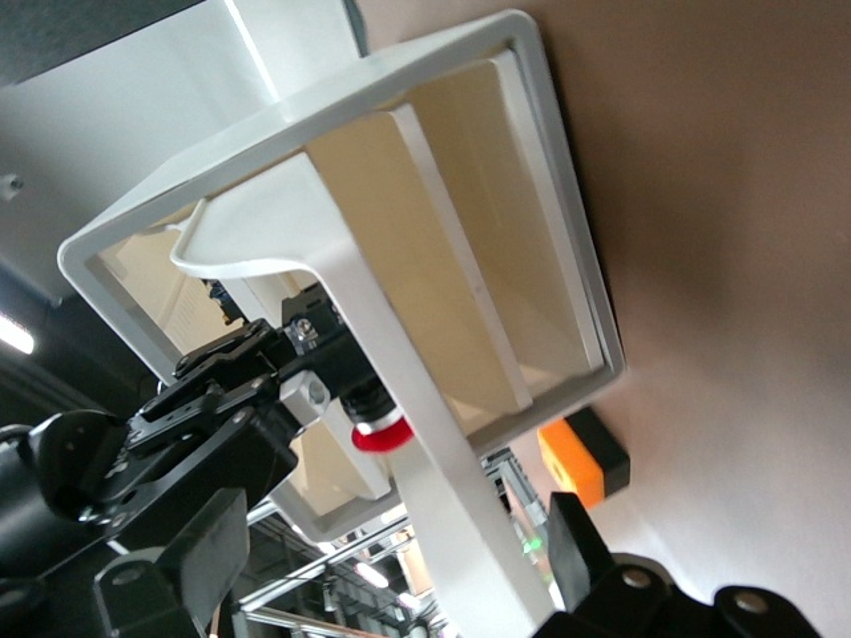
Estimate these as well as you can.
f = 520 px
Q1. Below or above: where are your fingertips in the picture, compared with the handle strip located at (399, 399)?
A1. below

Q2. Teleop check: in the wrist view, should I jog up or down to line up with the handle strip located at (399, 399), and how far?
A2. 1.2 inches up

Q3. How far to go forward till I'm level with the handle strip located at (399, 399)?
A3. 1.6 inches

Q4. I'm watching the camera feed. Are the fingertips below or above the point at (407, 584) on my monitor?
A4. above

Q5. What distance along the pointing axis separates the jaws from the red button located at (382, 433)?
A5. 5.1 inches

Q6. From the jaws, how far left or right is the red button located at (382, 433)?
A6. 0.7 inches to the left

